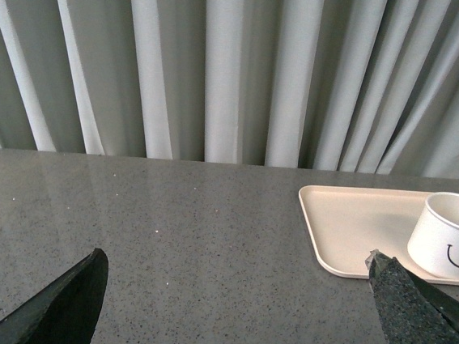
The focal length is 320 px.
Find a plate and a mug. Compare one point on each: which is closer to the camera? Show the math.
Plate: at (353, 229), depth ≈ 50.3 cm
Mug: at (442, 235), depth ≈ 39.7 cm
Depths: 39.7 < 50.3
Closer to the camera: mug
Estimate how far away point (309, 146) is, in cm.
68.5
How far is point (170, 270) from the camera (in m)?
0.421
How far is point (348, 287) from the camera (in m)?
0.401
